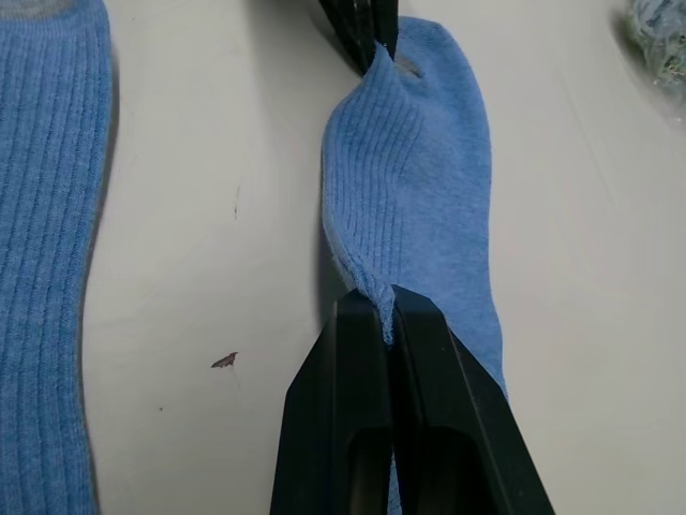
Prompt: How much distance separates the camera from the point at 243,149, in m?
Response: 0.140 m.

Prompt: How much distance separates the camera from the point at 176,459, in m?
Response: 0.099 m.

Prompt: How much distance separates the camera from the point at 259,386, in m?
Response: 0.114 m.

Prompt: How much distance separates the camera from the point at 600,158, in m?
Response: 0.277 m.

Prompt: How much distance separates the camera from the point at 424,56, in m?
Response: 0.201 m.

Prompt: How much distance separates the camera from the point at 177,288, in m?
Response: 0.114 m.

